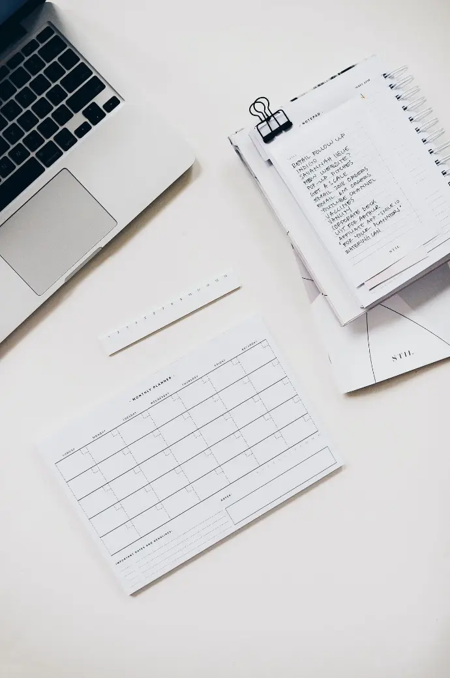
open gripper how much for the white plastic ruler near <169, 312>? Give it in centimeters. 2.2
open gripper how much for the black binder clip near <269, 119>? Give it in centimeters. 3.2
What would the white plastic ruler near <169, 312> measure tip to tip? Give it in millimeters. 156
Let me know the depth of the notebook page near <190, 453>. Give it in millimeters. 790
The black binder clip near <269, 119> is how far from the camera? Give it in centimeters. 75.8
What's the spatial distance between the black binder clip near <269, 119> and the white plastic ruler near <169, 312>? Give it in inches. 8.6
